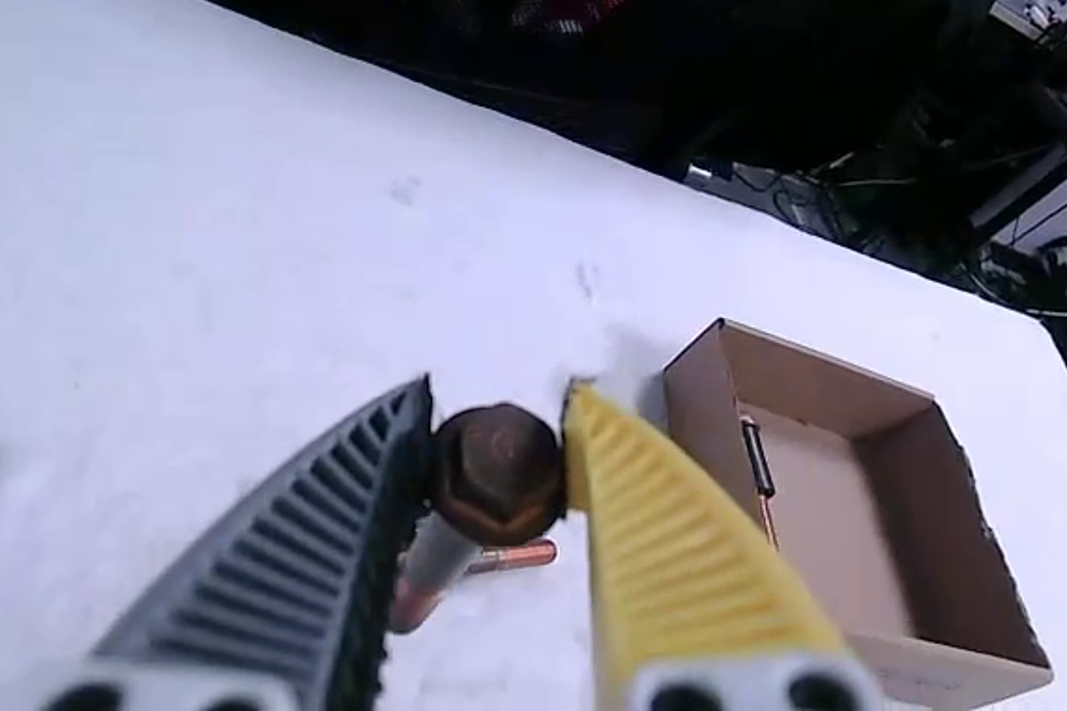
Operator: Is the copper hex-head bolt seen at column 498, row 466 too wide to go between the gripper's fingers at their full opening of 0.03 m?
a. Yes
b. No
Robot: b
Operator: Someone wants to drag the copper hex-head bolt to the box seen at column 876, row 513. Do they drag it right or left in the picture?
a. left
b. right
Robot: b
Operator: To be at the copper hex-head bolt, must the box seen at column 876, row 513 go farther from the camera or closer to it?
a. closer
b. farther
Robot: a
